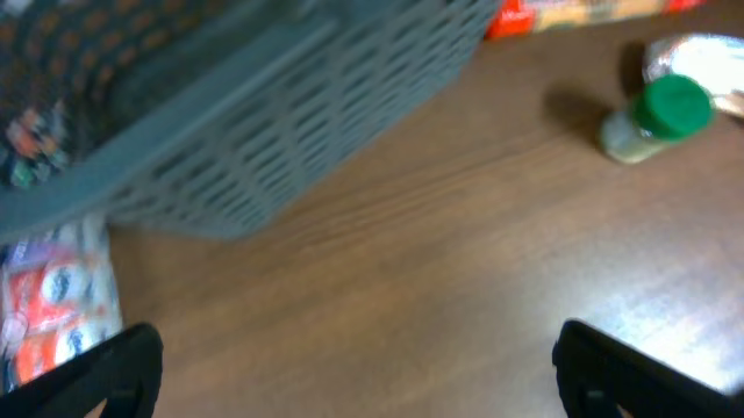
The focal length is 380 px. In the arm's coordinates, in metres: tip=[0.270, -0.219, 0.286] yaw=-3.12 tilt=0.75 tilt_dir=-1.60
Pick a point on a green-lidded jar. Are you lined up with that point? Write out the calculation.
Green-lidded jar: at (667, 115)
Where the gripper would land if it went straight down: (357, 328)
Gap right in the image ≈ 0.297 m
Gap up in the image ≈ 0.202 m
Image right, in the arm's axes = (cos(yaw), sin(yaw)) = (cos(-3.12), sin(-3.12)) = (-1.000, -0.022)
Image up, in the arm's axes = (-sin(yaw), cos(yaw)) = (0.022, -1.000)
Move = gap right · image right + gap up · image up = 0.297 · (-1.000, -0.022) + 0.202 · (0.022, -1.000) = (-0.293, -0.209) m
Goal = tip + move = (0.270, -0.219) + (-0.293, -0.209) = (-0.023, -0.428) m
Distance to move = √((-0.293)² + (-0.209)²) = 0.360 m
Lined up (within 0.02 m)? 0.360 ≥ 0.02, so no
